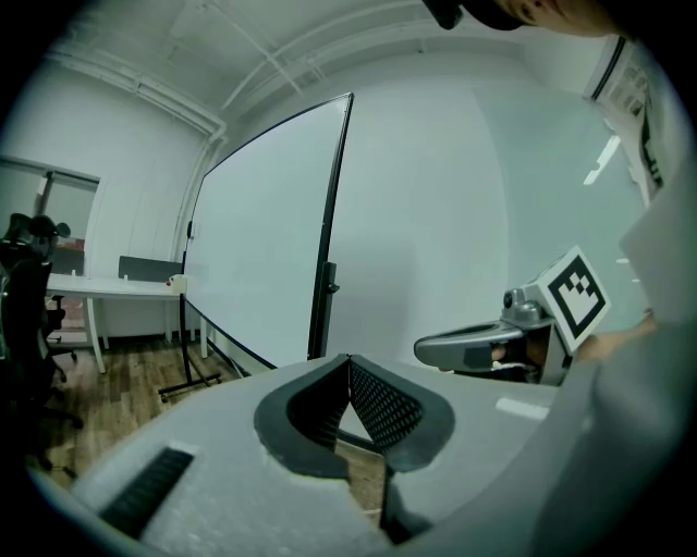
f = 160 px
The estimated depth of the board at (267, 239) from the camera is 452 mm.
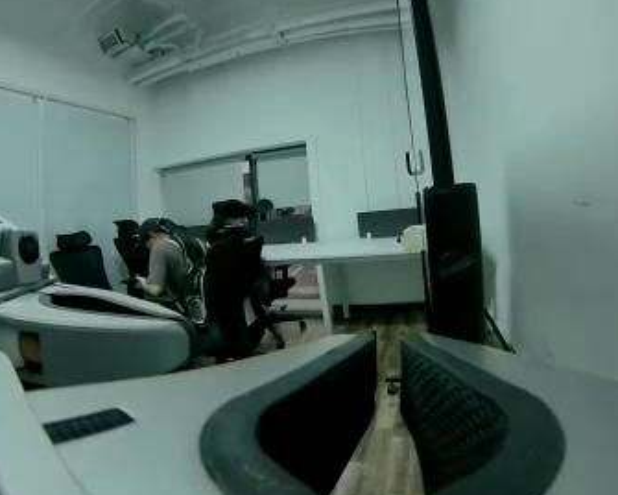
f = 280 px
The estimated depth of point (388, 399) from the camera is 1502 mm.
